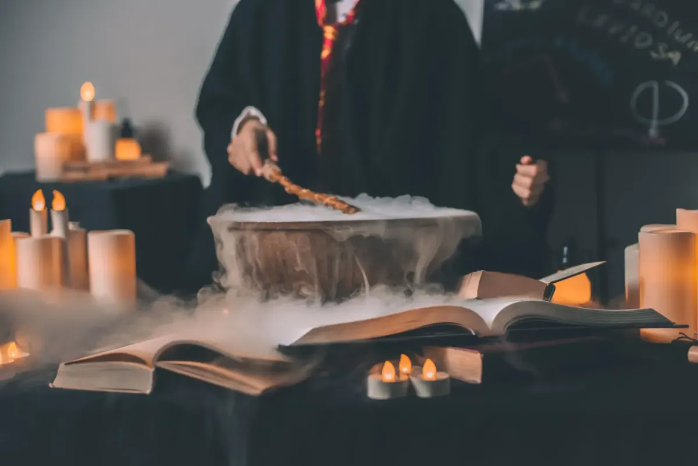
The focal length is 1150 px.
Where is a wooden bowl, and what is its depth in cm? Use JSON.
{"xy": [334, 255], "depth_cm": 137.9}
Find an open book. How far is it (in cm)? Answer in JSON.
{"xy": [484, 321], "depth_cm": 126.2}
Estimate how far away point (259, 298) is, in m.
1.42
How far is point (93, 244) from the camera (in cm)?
150.3
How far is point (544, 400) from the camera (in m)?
1.18
